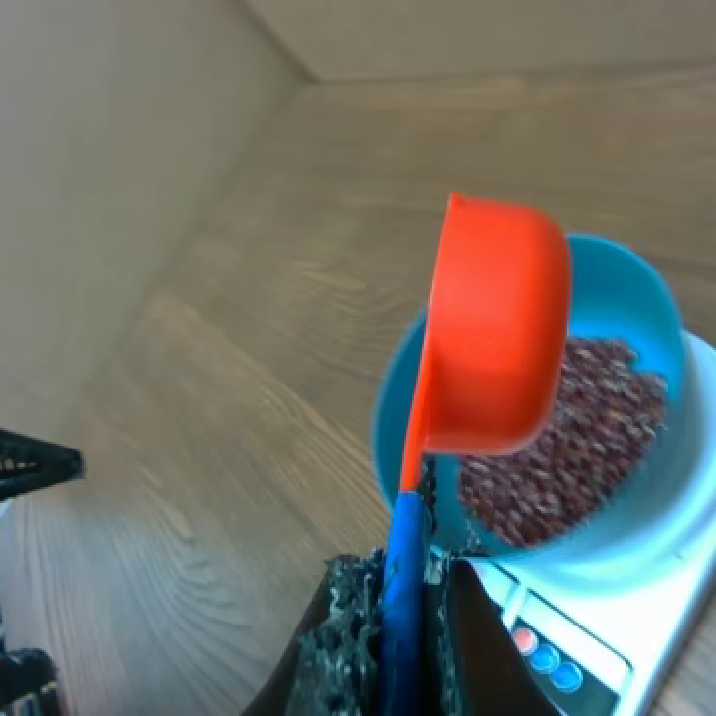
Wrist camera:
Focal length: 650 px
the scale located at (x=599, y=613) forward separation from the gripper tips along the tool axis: 0.159 m
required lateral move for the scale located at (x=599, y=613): right
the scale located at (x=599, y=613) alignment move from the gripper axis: right by 0.083 m, then down by 0.170 m
